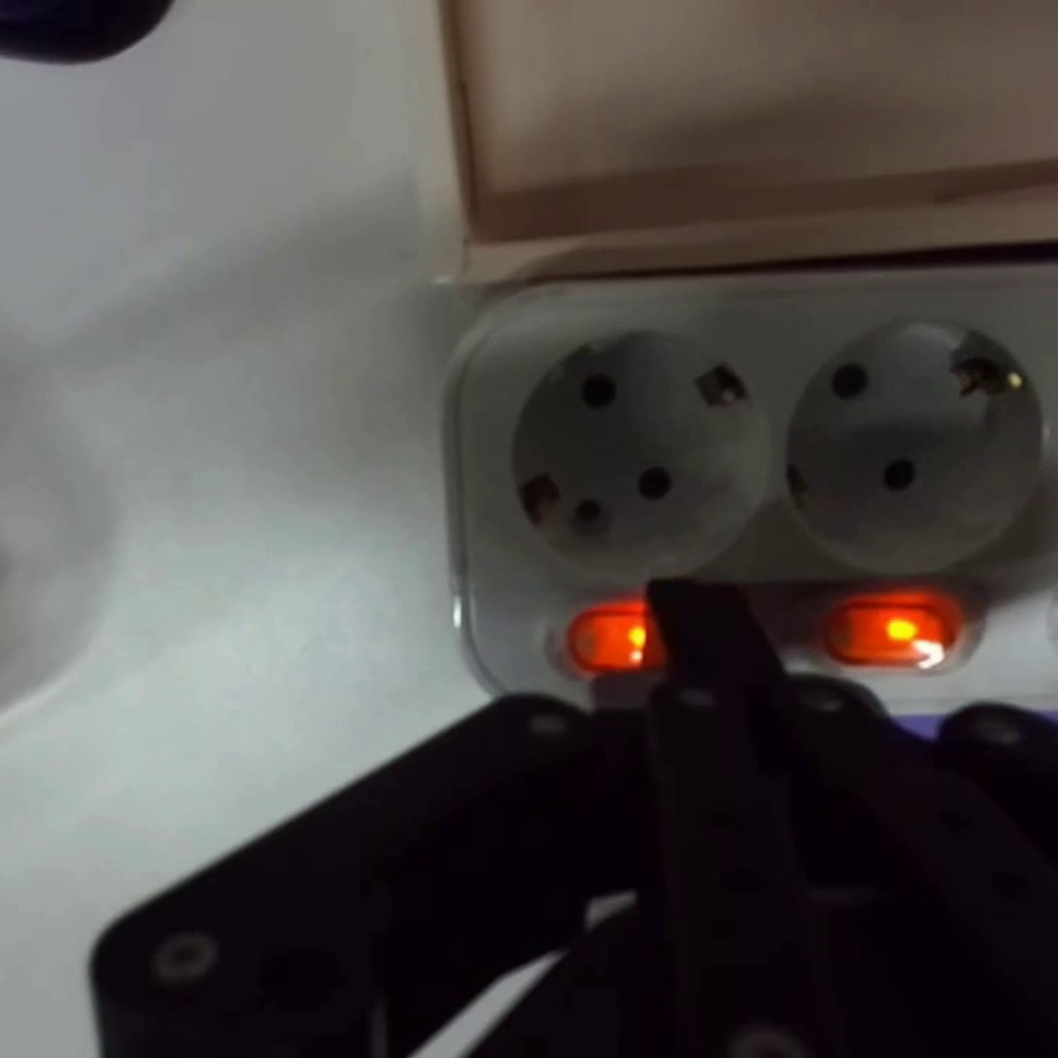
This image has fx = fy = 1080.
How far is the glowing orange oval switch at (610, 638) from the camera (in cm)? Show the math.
Physical span ≈ 1.2 cm
Endpoints: (601, 602), (619, 674)
Span in the image = √((619 − 601)² + (674 − 602)²) = 74 px
Depth = focal length × physical span ÷ span in the image = 1080 × 1.2 ÷ 74 = 17.5 cm
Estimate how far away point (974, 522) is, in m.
0.172
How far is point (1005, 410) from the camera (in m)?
0.170
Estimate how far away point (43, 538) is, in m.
0.214
